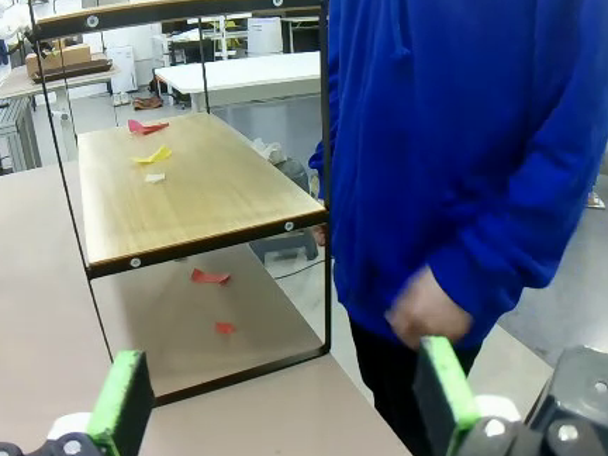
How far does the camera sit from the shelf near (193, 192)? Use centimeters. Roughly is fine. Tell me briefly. Around 47 centimetres.
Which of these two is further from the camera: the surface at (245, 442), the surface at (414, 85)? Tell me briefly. The surface at (414, 85) is deeper.
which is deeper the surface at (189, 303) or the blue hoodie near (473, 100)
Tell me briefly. The more distant is the surface at (189, 303).
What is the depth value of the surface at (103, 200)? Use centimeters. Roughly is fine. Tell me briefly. Its depth is about 46 centimetres.
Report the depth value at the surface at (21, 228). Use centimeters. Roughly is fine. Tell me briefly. Estimated at 77 centimetres.
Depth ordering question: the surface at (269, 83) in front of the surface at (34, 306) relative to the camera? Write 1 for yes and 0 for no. 0
